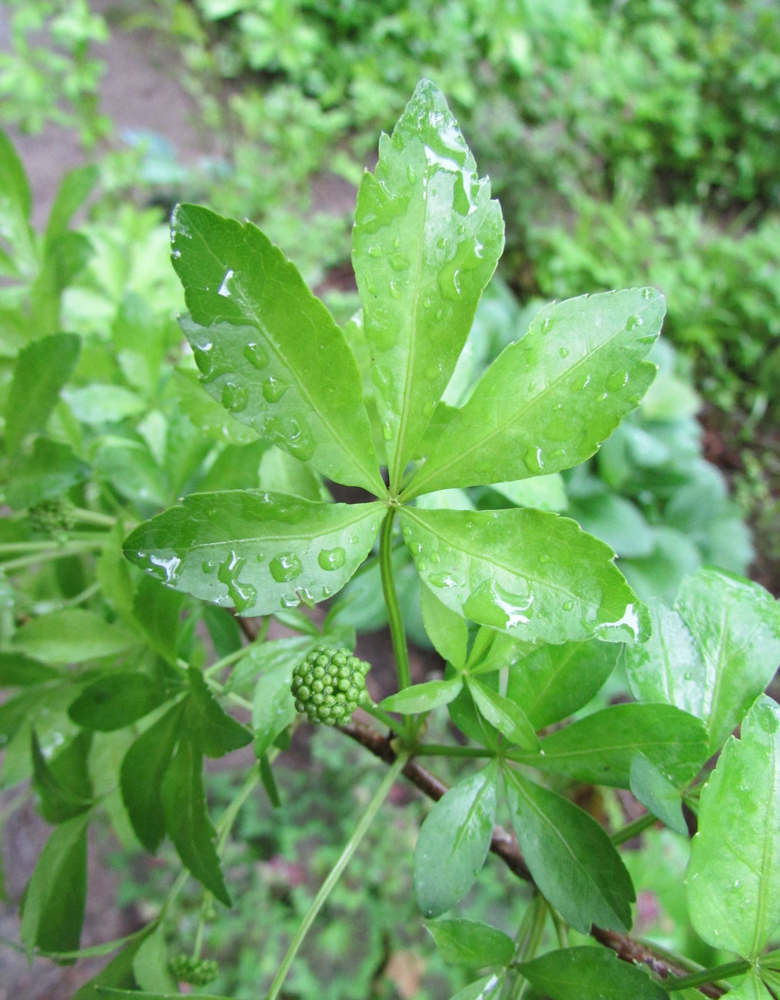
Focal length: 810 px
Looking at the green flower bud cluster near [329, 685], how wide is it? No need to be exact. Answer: 10 millimetres
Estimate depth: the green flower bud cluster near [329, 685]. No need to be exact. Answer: 103 millimetres
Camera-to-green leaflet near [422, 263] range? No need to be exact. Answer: 96 millimetres
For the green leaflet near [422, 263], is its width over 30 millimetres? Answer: no
